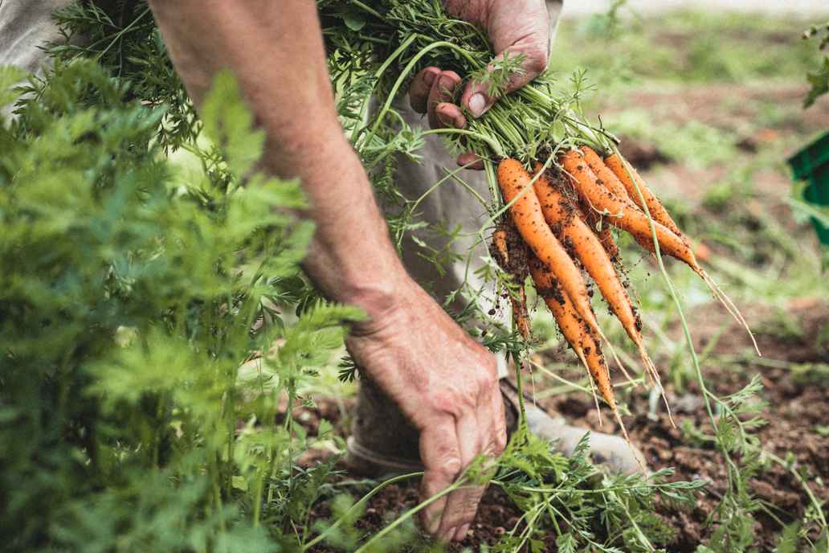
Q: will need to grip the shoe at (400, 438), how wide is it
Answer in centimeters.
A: 9.8 cm
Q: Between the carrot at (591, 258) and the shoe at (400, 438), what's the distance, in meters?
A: 0.224 m
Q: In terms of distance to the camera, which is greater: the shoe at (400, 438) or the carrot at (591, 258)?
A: the shoe
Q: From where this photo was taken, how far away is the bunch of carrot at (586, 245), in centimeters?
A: 72.6 cm
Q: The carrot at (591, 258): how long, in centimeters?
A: 17.2 cm
